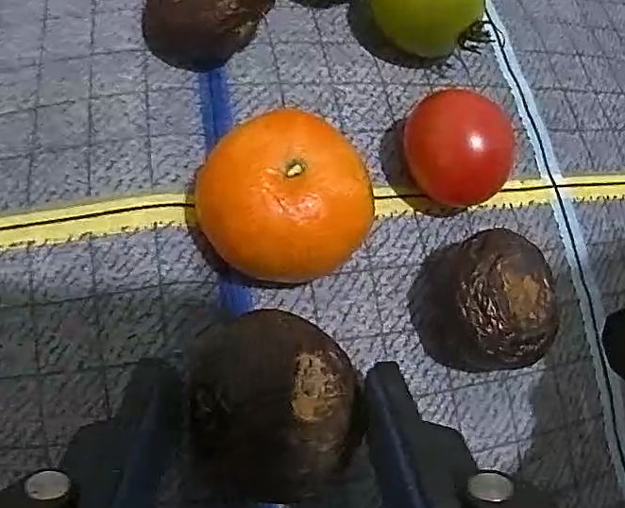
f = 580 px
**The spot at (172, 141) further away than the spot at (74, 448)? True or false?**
True

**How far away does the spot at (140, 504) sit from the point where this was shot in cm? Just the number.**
8.0

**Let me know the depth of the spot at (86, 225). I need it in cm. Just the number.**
13.7

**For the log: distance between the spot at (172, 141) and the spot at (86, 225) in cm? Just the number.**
3.3

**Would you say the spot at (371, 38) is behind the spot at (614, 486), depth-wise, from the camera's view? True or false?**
True

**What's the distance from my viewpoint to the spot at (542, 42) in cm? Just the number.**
19.7

